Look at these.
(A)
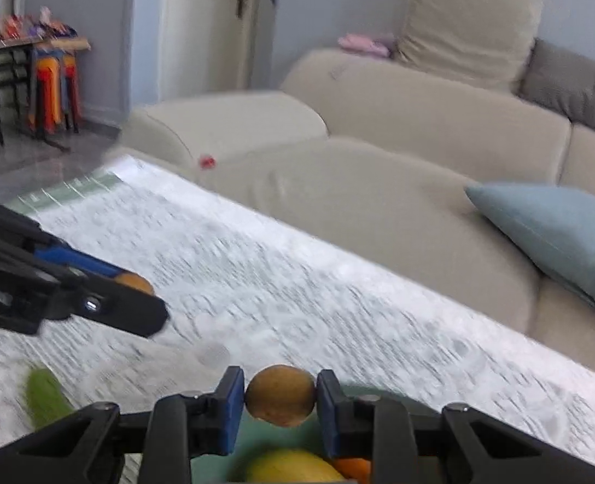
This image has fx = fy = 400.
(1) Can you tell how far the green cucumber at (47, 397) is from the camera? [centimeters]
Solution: 26.3
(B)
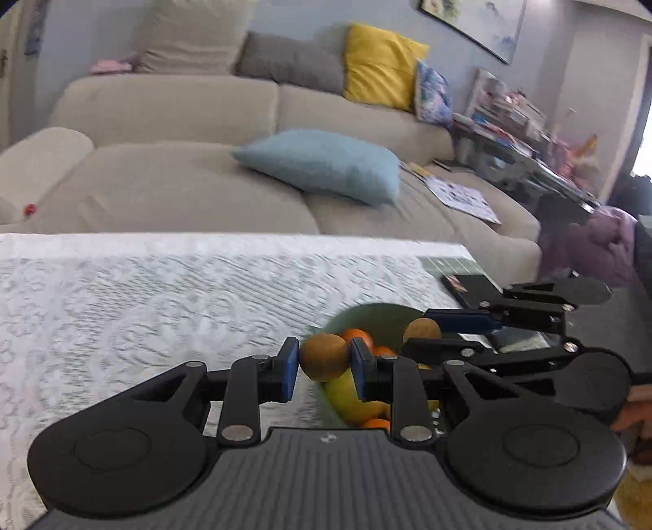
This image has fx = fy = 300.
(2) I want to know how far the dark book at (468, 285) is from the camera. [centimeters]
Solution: 57.3
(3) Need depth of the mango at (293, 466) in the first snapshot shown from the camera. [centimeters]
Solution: 22.5
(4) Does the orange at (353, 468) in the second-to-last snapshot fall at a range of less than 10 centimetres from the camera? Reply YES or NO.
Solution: NO.
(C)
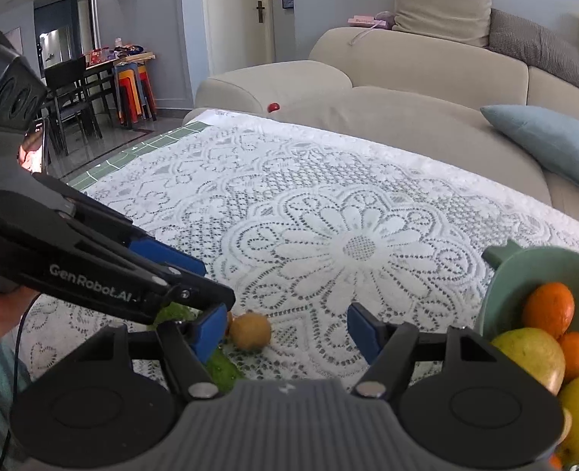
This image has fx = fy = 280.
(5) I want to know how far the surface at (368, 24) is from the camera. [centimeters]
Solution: 101.8
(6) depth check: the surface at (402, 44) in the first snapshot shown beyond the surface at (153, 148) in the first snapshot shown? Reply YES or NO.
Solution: YES.
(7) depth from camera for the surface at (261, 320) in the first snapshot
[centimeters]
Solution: 44.0
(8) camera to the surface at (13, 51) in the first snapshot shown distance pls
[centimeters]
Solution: 240.5
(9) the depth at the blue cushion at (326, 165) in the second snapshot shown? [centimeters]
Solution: 73.5
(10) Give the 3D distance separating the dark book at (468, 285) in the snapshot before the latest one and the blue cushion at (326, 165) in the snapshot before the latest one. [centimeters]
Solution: 44.6
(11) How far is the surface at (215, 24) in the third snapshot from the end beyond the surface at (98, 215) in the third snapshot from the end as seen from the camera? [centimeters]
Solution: 200.0
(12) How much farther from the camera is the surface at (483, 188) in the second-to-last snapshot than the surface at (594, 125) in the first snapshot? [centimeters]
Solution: 28.5
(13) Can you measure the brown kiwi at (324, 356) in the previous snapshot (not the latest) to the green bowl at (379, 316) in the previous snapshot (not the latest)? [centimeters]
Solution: 21.0
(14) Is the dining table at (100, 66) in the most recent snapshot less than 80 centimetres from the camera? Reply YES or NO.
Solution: NO.
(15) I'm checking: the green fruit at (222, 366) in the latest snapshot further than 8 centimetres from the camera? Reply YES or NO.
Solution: YES.
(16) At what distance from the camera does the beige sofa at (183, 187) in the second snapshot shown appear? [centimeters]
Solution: 62.5
